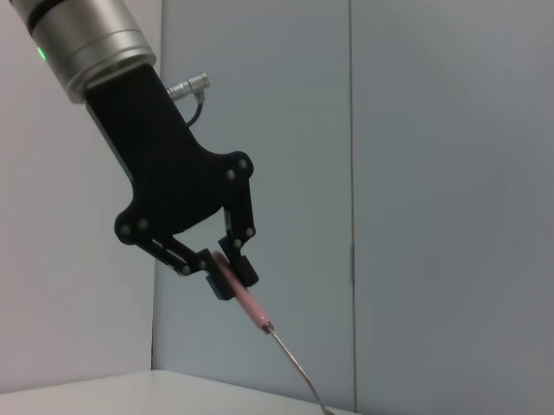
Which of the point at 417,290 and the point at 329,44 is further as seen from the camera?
the point at 329,44

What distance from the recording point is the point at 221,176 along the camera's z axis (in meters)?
0.303

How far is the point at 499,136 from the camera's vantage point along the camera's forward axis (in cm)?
61.8

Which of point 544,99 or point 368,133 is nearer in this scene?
point 544,99

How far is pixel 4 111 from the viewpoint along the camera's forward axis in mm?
791

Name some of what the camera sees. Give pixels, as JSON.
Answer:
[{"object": "pink spoon", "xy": [252, 308]}]

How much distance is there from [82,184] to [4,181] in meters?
0.114

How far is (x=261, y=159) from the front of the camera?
838 millimetres

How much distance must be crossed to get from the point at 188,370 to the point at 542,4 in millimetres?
683

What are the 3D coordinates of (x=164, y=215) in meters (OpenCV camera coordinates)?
(-0.057, 0.004, 0.299)

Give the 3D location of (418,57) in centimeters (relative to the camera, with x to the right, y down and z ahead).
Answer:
(16.6, -17.5, 68.7)

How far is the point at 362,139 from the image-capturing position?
730 millimetres

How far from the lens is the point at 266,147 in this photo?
0.832 metres

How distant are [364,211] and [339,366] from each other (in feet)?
0.644

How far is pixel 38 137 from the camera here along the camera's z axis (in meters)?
0.826

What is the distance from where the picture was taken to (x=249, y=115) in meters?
0.856

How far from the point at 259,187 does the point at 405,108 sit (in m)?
0.244
